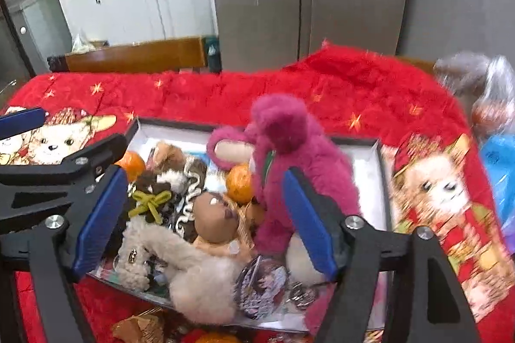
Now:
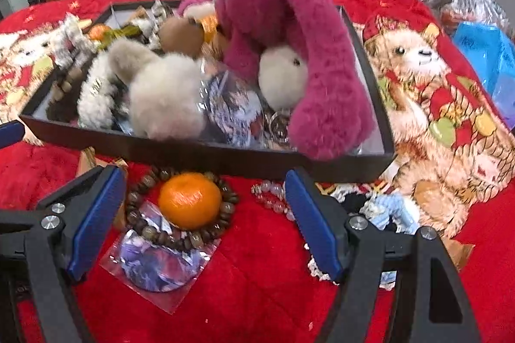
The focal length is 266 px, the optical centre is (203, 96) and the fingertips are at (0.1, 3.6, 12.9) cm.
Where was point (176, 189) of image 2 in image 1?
out of view
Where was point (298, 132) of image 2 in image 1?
[315, 313]
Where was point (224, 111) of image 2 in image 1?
[253, 298]
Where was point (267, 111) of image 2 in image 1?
[290, 280]
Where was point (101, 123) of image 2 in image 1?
[139, 290]
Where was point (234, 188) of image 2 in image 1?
[254, 341]
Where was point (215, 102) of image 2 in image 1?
[245, 294]
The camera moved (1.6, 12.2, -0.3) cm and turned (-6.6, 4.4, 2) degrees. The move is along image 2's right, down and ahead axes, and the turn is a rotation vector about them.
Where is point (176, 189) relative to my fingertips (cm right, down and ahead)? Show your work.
Match in image 1: out of view, so can't triangulate
Estimated depth ≈ 15.8 cm
Right of the camera ≈ -1.7 cm
Down from the camera ≈ 5.8 cm
Offset = (right, down, depth) - fingertips = (-1.7, 5.8, 15.8) - (0.1, 3.6, 12.9) = (-1.8, 2.2, 2.9) cm
Between the fingers? no
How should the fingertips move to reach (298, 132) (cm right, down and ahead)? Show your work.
Match in image 1: (315, 313)
Lens distortion: too large to triangulate
Estimated depth ≈ 14.4 cm
Right of the camera ≈ 5.4 cm
Down from the camera ≈ 2.1 cm
Offset = (right, down, depth) - fingertips = (5.4, 2.1, 14.4) - (0.1, 3.6, 12.9) = (5.3, -1.5, 1.5) cm
Between the fingers? no
